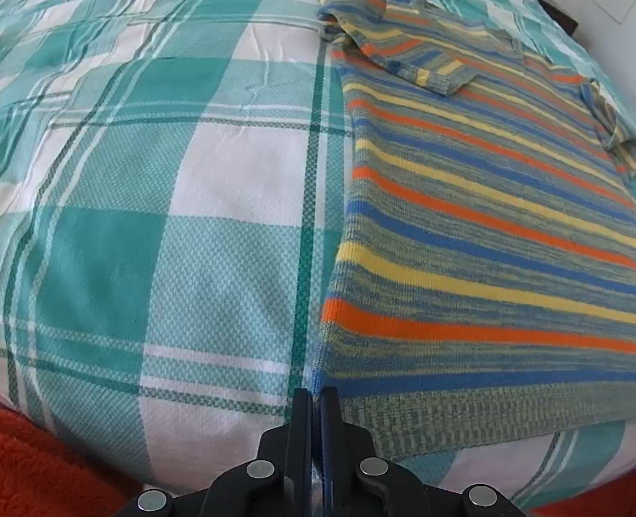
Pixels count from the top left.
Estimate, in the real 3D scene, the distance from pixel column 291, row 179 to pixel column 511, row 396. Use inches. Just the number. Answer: 7
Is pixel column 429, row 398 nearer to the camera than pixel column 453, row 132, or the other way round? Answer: pixel column 429, row 398
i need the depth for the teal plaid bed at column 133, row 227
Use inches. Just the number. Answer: 7
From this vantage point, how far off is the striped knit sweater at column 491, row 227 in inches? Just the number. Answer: 8
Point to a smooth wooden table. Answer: Not visible.
